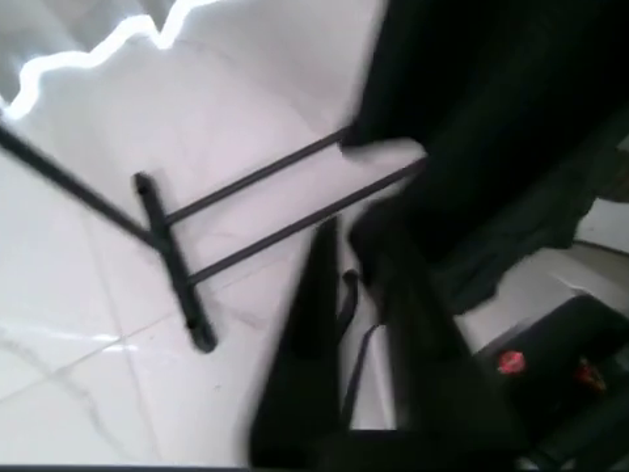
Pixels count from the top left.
If I'm looking through this camera, how far away is the point at <163, 391>? No need to be exact. 0.78 m
Depth comparison between the point at <142, 362> and the point at <241, 46>: which is farther? the point at <241, 46>
I'd like the distance from the camera to the point at <108, 45>. No need to be exact. 1.05 m
How far does the camera sit from the point at <220, 420>? No need to be exact. 0.76 m
Hey, which is nearer the camera, the point at <579, 337> or the point at <11, 363>? the point at <579, 337>
